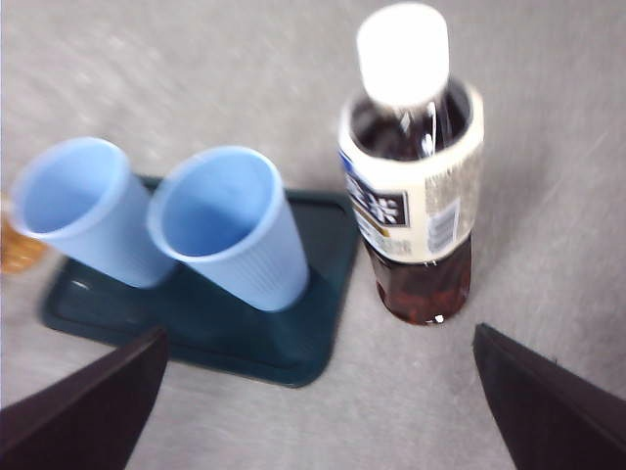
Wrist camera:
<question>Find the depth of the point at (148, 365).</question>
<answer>Roughly 4.3 inches from the viewpoint.</answer>
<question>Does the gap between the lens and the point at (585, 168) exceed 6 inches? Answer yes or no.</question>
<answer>Yes.</answer>
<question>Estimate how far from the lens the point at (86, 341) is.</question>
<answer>Estimated at 14.4 inches.</answer>
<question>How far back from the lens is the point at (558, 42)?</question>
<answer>About 16.5 inches.</answer>
